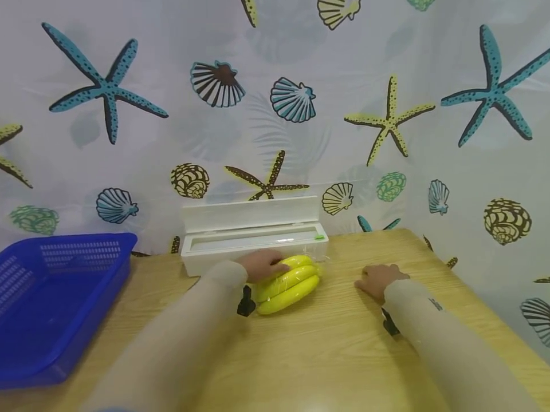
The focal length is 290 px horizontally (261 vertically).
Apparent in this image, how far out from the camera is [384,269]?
1.992 feet

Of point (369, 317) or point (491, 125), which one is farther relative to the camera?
point (369, 317)

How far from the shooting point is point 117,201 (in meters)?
0.652

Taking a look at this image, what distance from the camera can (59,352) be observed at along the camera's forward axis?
44.2 cm

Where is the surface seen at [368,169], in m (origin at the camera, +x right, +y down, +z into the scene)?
(0.239, -0.103, 0.713)

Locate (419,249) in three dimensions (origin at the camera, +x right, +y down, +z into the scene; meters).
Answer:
(0.390, 0.131, 0.749)

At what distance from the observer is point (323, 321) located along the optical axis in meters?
0.558

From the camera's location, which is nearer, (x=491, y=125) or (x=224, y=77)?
(x=491, y=125)

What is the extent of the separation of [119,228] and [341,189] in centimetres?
54.2

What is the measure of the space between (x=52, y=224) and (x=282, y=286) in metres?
0.542

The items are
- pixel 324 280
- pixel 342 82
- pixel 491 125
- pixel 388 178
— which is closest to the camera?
pixel 491 125

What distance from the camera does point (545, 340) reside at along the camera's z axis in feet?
1.698

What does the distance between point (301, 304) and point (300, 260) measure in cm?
10.4

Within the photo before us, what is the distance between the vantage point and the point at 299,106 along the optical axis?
0.600m

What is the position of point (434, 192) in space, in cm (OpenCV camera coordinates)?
(37.4, -3.6, 64.8)

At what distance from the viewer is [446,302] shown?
0.583m

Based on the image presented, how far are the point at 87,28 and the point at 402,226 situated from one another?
848 mm

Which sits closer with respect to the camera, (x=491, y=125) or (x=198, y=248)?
(x=491, y=125)

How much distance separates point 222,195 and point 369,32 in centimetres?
48.3

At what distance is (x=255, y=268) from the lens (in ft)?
1.733

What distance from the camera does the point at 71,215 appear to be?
2.191ft

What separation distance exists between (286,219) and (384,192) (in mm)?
275

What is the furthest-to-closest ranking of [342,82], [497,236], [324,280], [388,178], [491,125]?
1. [388,178]
2. [324,280]
3. [342,82]
4. [497,236]
5. [491,125]
